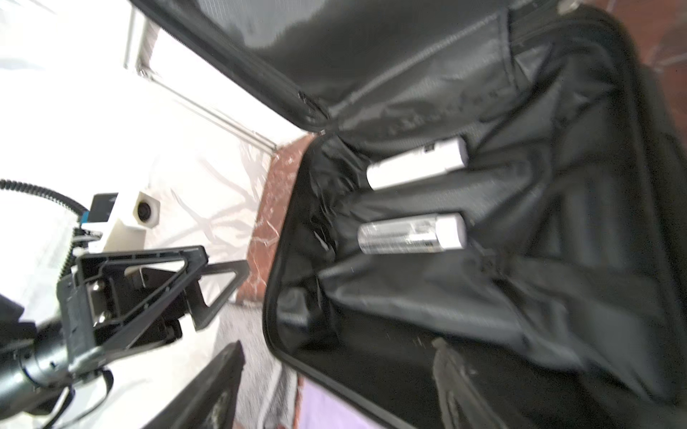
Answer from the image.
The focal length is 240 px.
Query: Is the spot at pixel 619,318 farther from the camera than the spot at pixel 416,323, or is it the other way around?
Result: the spot at pixel 416,323
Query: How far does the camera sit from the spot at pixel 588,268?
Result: approximately 171 millimeters
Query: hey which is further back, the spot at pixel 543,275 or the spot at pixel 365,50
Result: the spot at pixel 365,50
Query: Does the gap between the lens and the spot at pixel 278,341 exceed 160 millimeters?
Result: yes
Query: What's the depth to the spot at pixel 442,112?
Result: approximately 298 millimeters
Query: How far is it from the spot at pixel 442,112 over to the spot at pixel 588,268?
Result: approximately 205 millimeters
